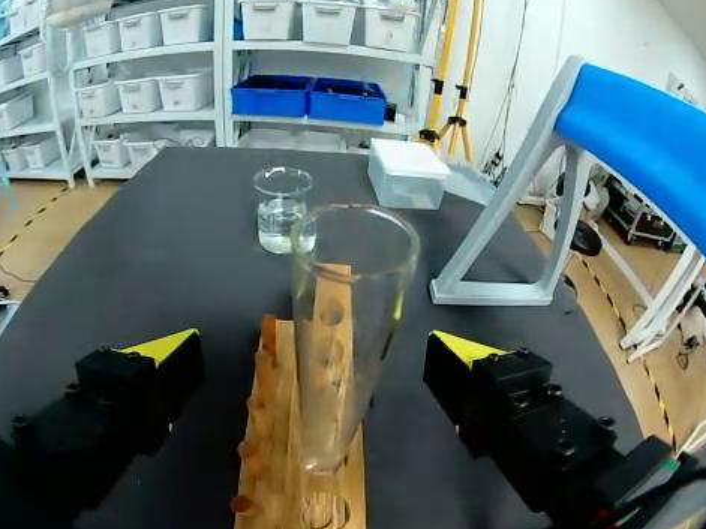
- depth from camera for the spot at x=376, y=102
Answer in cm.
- It's about 149.2cm away.
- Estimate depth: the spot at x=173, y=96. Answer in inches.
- About 56.1in.
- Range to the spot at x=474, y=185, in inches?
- It's 20.6in away.
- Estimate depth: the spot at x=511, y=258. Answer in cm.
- About 41.0cm from the camera.
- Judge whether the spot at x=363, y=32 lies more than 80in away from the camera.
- no
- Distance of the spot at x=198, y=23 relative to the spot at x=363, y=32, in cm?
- Best guess: 93.0cm.
